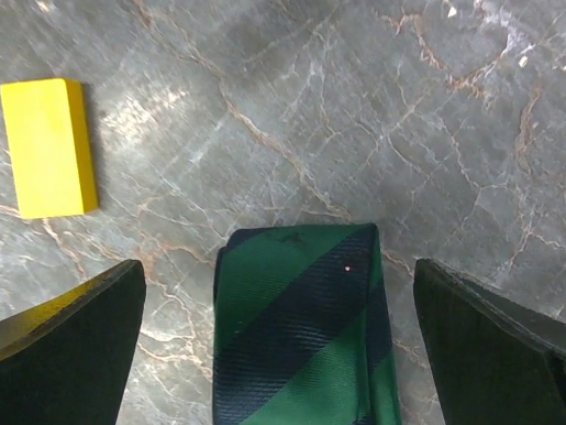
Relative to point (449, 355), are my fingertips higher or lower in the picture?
higher

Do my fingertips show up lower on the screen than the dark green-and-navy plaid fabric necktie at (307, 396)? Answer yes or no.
no

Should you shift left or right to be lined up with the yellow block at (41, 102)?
left

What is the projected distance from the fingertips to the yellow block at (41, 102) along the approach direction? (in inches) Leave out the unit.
2.3

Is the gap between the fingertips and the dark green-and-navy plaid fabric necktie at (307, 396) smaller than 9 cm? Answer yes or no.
yes

